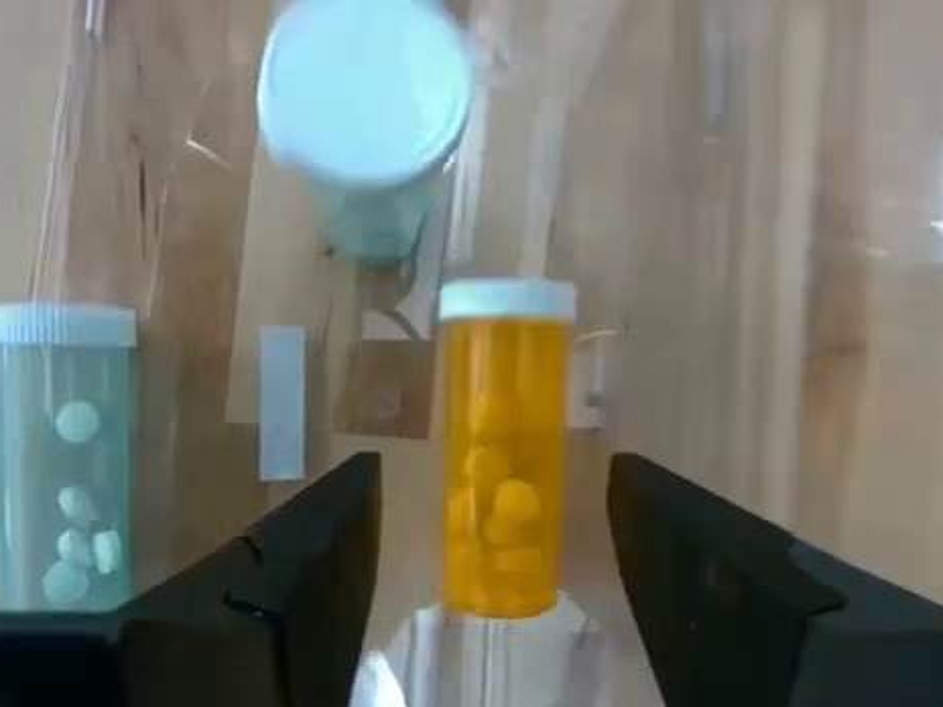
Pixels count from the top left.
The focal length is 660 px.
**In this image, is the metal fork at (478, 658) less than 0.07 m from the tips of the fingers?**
Not in view.

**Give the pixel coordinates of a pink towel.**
Pink towel not visible.

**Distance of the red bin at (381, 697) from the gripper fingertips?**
Not in frame.

